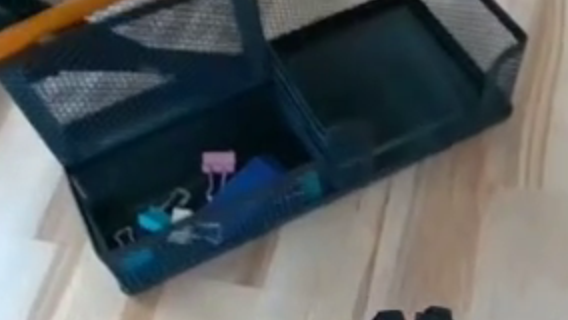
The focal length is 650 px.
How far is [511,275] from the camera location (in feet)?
0.881

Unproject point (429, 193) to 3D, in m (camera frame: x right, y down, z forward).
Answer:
(0.068, 0.016, 0.298)

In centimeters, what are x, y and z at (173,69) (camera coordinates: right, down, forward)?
(-4.8, -3.9, 30.1)

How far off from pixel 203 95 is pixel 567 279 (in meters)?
0.188

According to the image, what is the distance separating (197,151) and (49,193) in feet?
0.240

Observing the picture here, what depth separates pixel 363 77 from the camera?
13.41 inches

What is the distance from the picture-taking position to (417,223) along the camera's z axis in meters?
0.289

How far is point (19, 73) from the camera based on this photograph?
27.1 centimetres

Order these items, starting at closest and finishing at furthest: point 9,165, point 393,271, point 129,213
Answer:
point 393,271
point 129,213
point 9,165

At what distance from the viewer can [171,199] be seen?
0.309 meters

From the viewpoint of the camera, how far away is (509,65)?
0.293 metres

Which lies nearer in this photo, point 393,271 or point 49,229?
point 393,271

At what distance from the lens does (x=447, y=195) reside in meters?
0.296

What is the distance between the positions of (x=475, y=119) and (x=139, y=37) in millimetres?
157

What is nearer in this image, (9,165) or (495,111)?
(495,111)

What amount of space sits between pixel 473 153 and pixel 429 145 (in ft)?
0.073

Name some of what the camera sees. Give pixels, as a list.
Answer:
- mesh organizer [297,93]

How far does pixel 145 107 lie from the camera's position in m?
0.313
